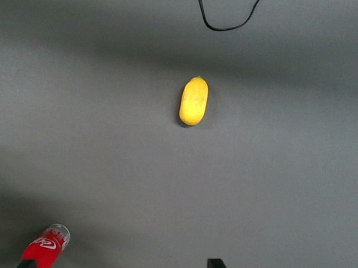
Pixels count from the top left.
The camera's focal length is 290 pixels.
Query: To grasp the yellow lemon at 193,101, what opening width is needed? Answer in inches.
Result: roughly 1.9 inches
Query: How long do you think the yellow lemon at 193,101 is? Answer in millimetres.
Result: roughly 91 millimetres
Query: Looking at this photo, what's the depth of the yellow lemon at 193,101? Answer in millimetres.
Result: roughly 514 millimetres
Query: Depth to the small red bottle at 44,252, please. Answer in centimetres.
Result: roughly 47.0 centimetres
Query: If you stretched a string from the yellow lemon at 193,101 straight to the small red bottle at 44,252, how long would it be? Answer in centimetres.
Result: roughly 36.4 centimetres
